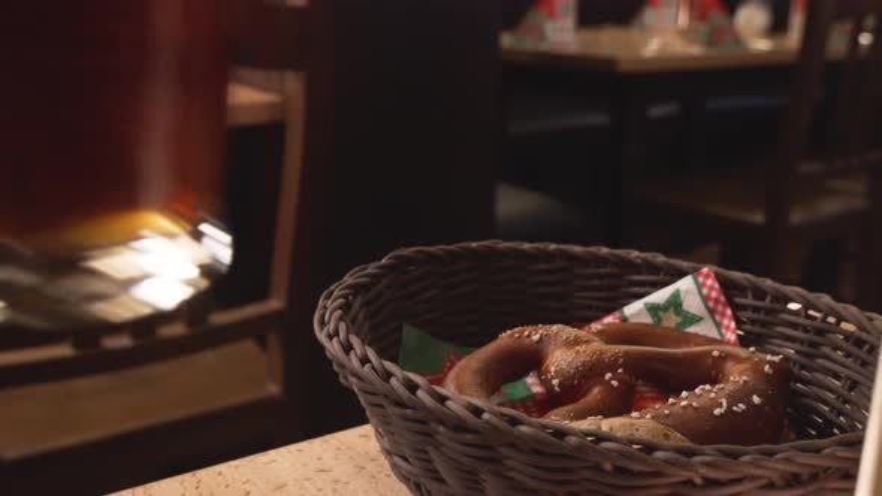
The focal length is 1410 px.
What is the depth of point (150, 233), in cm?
81.3
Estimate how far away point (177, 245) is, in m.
0.831
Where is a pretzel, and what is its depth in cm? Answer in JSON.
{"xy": [633, 359], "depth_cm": 63.4}
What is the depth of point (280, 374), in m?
0.944
